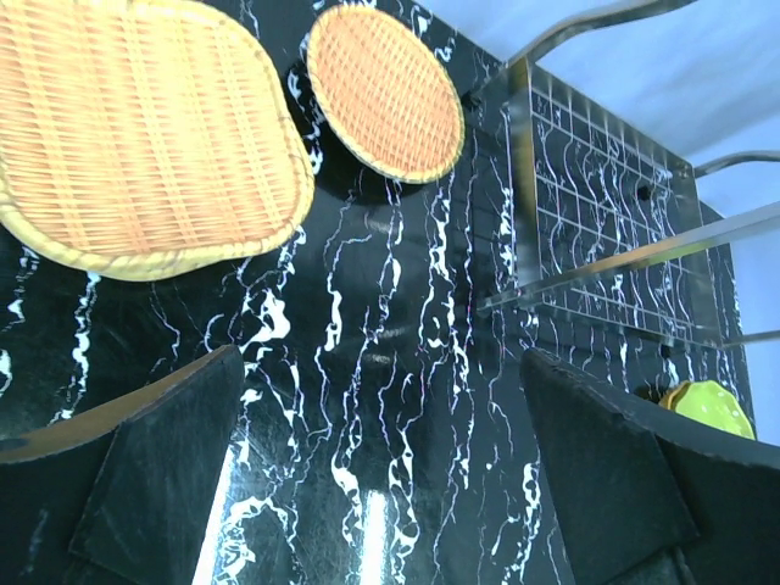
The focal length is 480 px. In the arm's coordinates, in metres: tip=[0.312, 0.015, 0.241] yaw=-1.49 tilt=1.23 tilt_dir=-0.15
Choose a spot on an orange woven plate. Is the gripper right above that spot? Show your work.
Orange woven plate: pixel (155, 159)
Where the gripper would land: (210, 403)
Error right in the image ≈ -0.063 m
Error up in the image ≈ 0.162 m
Image right, in the arm's axes = (cos(yaw), sin(yaw)) = (cos(-1.49), sin(-1.49)) = (0.081, -0.997)
Image up, in the arm's axes = (-sin(yaw), cos(yaw)) = (0.997, 0.081)
Move = error right × image right + error up × image up = -0.063 × (0.081, -0.997) + 0.162 × (0.997, 0.081) = (0.156, 0.076) m
New position = tip + move = (0.312, 0.015) + (0.156, 0.076) = (0.468, 0.091) m
Distance to move = √(0.156² + 0.076²) = 0.174 m
Lined up (within 0.02 m)? 0.174 ≥ 0.02, so no
